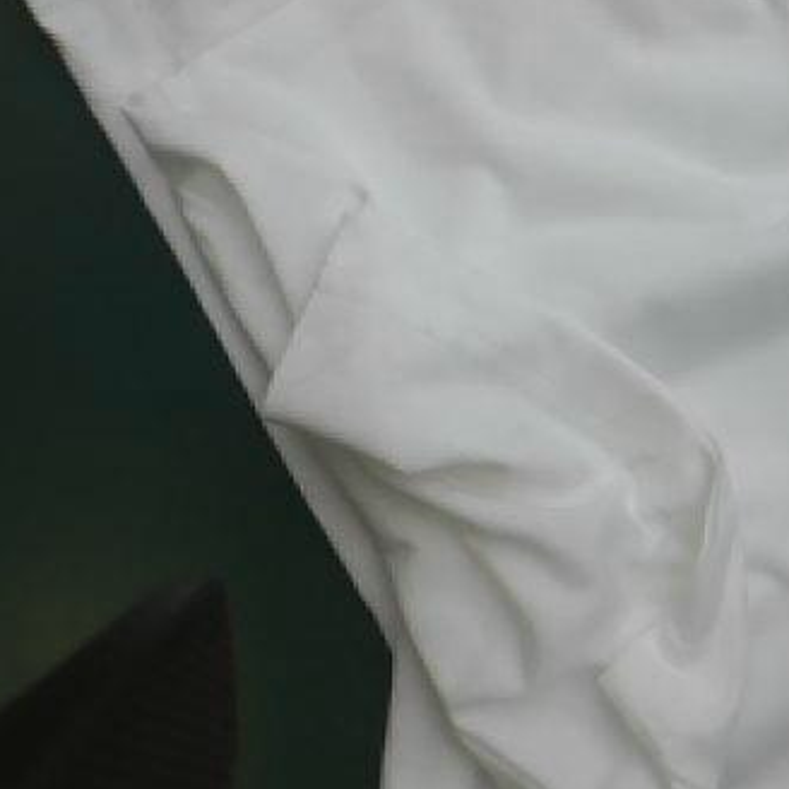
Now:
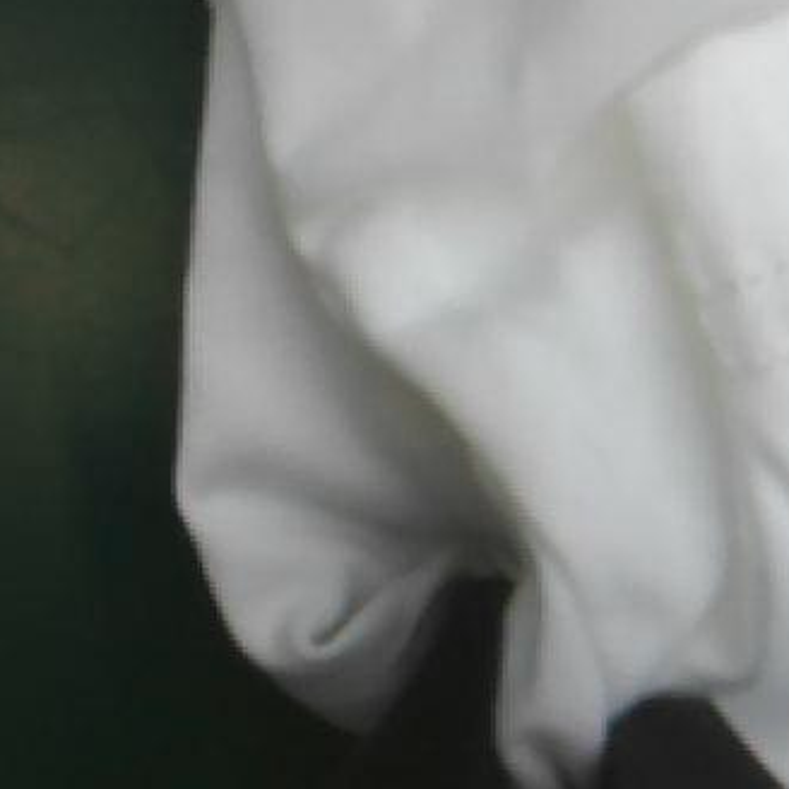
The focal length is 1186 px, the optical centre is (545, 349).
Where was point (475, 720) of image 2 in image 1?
on the gripper
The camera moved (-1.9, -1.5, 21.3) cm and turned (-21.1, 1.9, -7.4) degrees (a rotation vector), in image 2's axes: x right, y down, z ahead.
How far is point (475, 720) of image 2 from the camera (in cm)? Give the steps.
In image 1: it moves with the camera, so can't triangulate
Depth ≈ 8.8 cm
